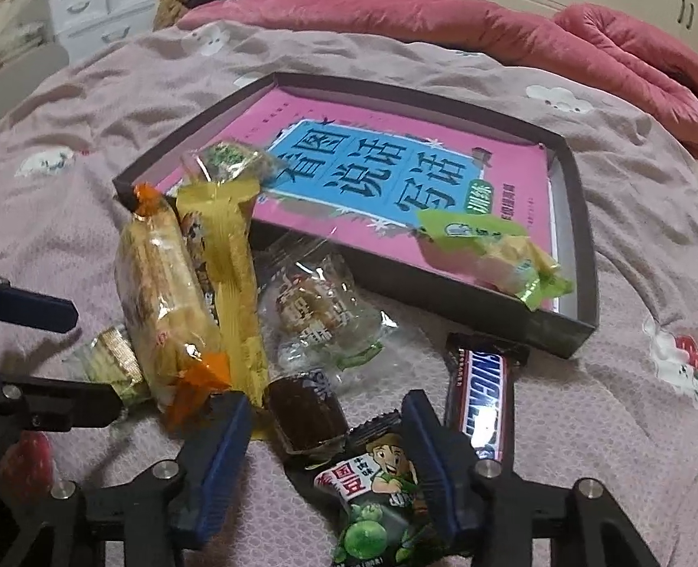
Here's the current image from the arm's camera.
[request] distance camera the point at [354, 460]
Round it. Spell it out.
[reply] twelve centimetres
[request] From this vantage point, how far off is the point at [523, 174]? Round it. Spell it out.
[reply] twenty-seven centimetres
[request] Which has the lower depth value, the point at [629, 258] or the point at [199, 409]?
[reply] the point at [199, 409]
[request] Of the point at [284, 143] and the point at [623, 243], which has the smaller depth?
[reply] the point at [623, 243]
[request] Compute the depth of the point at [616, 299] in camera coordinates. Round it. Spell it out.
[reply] nineteen centimetres
